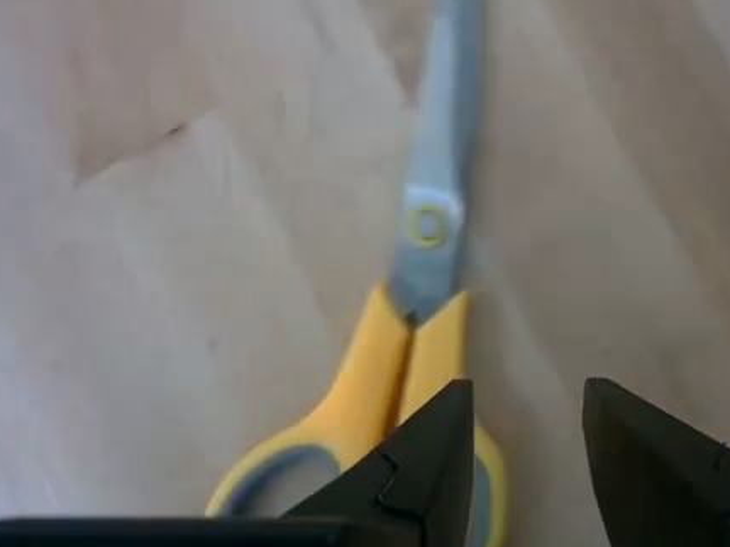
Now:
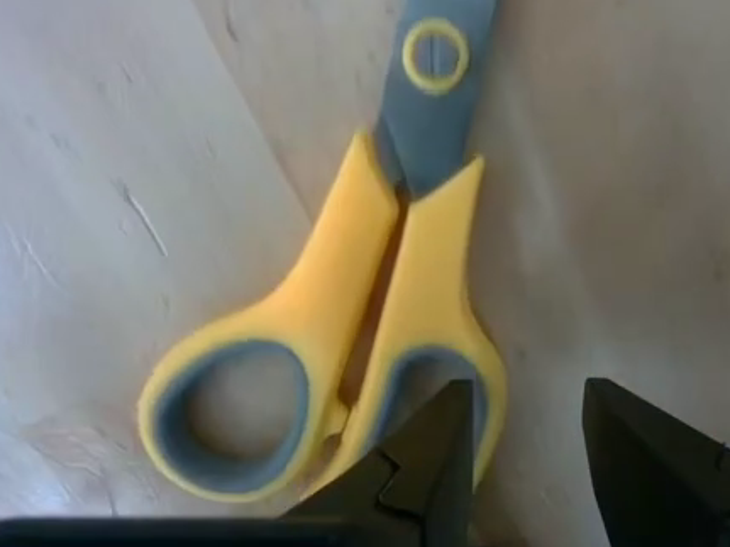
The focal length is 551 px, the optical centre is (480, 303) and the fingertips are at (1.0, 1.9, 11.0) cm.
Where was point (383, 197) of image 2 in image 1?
[397, 324]
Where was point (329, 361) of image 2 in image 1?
[357, 455]
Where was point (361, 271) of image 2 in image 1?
[382, 384]
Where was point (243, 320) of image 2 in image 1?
[290, 433]
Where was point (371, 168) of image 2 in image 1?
[387, 305]
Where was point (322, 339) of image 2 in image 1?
[352, 439]
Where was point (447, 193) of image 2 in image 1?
[443, 316]
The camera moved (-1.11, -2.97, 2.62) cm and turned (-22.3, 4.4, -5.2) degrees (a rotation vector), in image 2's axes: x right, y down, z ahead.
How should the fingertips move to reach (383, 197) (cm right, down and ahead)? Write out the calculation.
In image 1: (397, 324)
Lens distortion: small
With the camera's turn undone = (397, 324) rotated by (22.3, -4.4, 5.2) degrees = (354, 89)
Parallax in y = 89 - 197 = -108 px
Pixels from centre = 89 - 303 = -214 px
Depth = (focal length × move down - pixels from centre × move ahead) / parallax = (551 × (-2.97) - (-214) × 2.62) / (-108) = (-1636.47 - (-560.68)) / (-108) = -1075.79 / (-108) = 10.0 cm
Right of the camera = (x - centre x) × depth / focal length = (383 - 480) × 10.0 / 551 = -1.8 cm
Down from the camera = (y - centre y) × depth / focal length = (197 - 303) × 10.0 / 551 = -1.9 cm
Offset = (right, down, depth) - fingertips = (-1.8, -1.9, 10.0) - (1.0, 1.9, 11.0) = (-2.8, -3.8, -1.0) cm
Between the fingers? no
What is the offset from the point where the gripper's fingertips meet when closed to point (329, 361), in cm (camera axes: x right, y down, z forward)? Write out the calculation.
In image 1: (357, 455)
Lens distortion: small
With the camera's turn undone = (357, 455) rotated by (22.3, -4.4, 5.2) degrees = (312, 224)
Parallax in y = 224 - 361 = -137 px
Pixels from centre = 224 - 303 = -79 px
Depth = (focal length × move down - pixels from centre × move ahead) / parallax = (551 × (-2.97) - (-79) × 2.62) / (-137) = (-1636.47 - (-206.98)) / (-137) = -1429.49 / (-137) = 10.4 cm
Right of the camera = (x - centre x) × depth / focal length = (329 - 480) × 10.4 / 551 = -2.9 cm
Down from the camera = (y - centre y) × depth / focal length = (361 - 303) × 10.4 / 551 = 1.1 cm
Offset = (right, down, depth) - fingertips = (-2.9, 1.1, 10.4) - (1.0, 1.9, 11.0) = (-3.9, -0.8, -0.6) cm
Between the fingers? maybe
